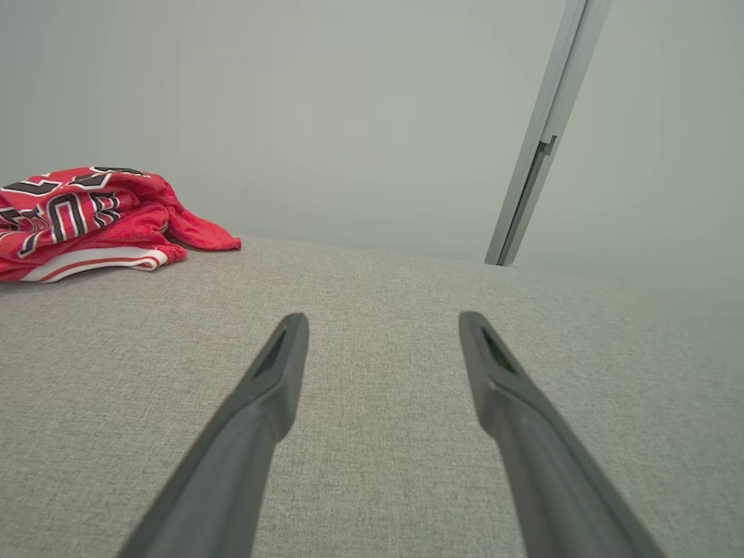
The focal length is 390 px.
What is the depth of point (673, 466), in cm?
22.8
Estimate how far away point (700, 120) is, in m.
0.650
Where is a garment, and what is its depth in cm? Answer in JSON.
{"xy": [77, 219], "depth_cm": 28.5}
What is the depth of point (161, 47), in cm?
56.7
